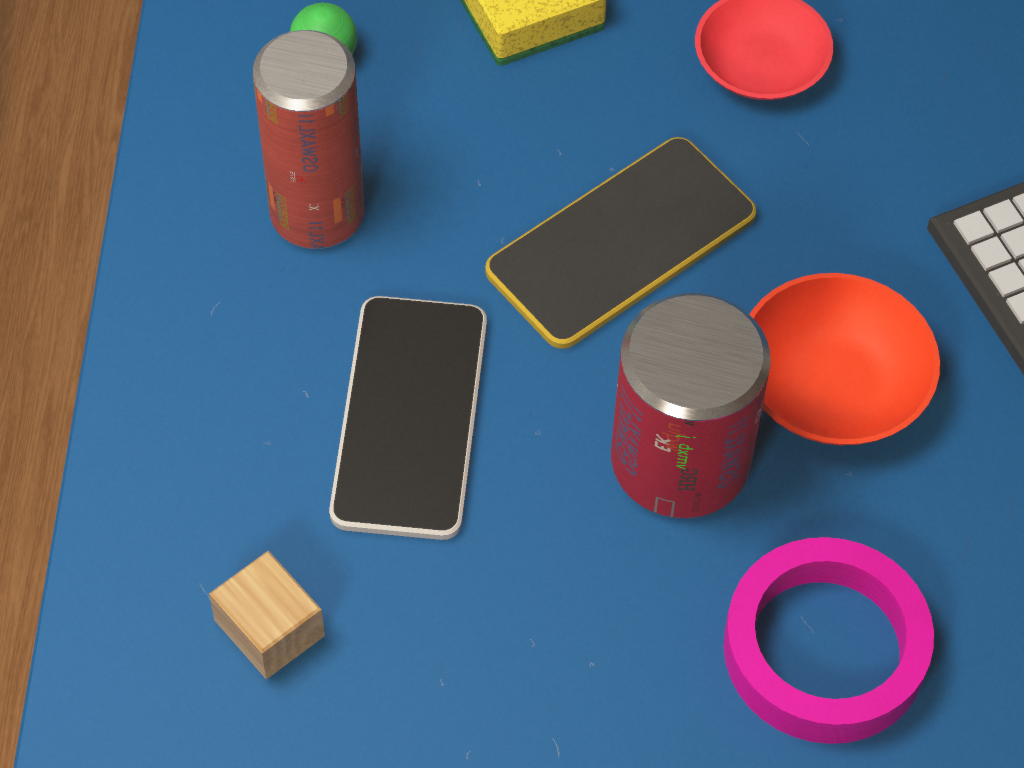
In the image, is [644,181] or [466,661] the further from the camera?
[644,181]

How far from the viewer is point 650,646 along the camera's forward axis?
1.257m

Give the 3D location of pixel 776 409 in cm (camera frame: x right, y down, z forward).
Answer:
(14.1, 1.4, 131.5)

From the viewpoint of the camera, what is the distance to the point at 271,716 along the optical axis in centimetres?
123.4

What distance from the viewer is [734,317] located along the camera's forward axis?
1.229 metres

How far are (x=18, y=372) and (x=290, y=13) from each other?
36.29 inches

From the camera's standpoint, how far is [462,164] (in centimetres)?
141.1

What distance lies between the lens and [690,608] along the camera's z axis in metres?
1.268

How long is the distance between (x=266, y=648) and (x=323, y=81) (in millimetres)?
292

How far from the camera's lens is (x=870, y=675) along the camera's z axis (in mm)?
1250

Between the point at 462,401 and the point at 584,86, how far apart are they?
22.9 cm

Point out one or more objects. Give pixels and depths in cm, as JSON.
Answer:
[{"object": "can", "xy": [310, 138], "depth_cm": 128.7}]

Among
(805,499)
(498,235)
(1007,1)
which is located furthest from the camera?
(1007,1)

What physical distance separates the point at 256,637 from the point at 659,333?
24.9cm

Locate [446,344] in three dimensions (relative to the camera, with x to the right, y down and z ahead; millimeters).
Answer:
(-35, -21, 1339)

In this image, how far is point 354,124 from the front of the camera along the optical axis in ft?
4.284

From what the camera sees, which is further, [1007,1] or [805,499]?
[1007,1]

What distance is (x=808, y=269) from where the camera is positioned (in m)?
1.377
